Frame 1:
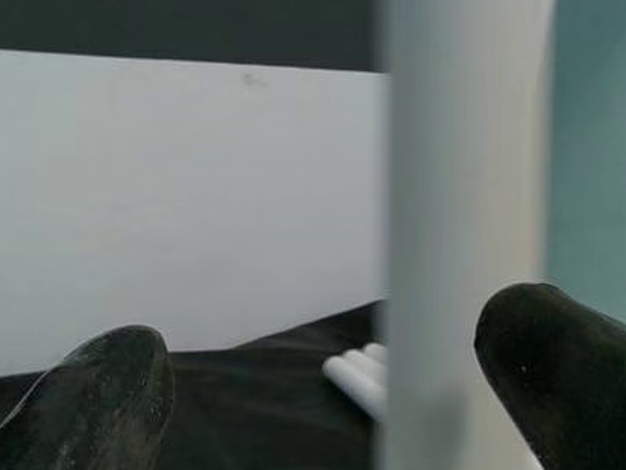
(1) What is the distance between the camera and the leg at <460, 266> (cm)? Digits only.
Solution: 13
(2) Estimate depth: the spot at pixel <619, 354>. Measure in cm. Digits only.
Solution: 8
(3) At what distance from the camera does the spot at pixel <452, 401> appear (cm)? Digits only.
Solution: 12
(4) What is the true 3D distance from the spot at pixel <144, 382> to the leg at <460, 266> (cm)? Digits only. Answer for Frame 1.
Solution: 7
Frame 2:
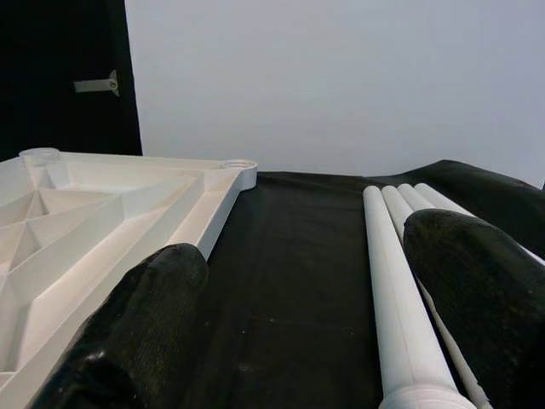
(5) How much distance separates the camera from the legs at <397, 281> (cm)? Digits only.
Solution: 28
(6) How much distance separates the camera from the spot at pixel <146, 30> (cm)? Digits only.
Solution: 63
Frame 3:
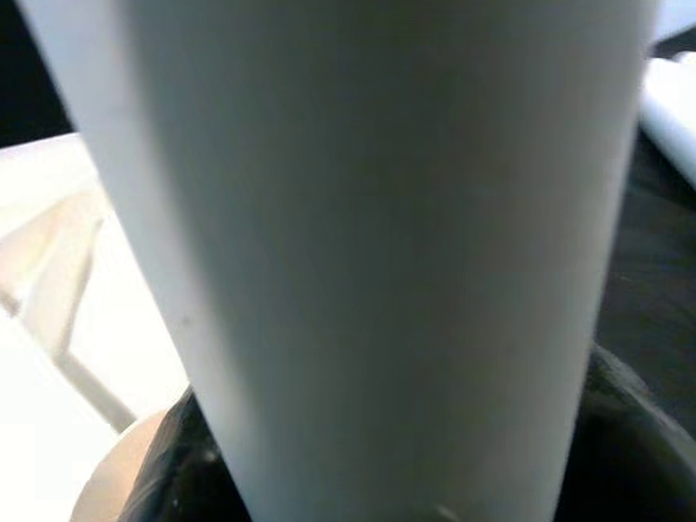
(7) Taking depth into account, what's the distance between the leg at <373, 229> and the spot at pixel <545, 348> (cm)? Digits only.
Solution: 3
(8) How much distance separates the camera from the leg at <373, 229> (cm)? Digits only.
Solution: 4
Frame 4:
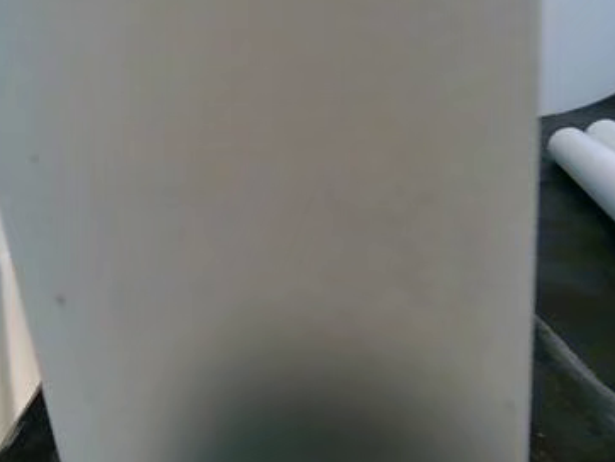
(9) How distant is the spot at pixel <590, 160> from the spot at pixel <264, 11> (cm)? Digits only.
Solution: 45
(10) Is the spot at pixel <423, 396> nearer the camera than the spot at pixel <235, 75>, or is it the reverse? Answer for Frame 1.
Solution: spot at pixel <423, 396>
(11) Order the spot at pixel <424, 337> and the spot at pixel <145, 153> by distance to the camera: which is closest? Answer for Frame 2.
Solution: spot at pixel <424, 337>
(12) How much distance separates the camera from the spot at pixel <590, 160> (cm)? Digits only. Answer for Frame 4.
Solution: 46
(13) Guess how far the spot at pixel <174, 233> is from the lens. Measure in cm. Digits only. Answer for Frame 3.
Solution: 5
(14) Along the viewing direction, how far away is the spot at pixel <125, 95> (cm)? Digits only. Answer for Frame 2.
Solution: 68
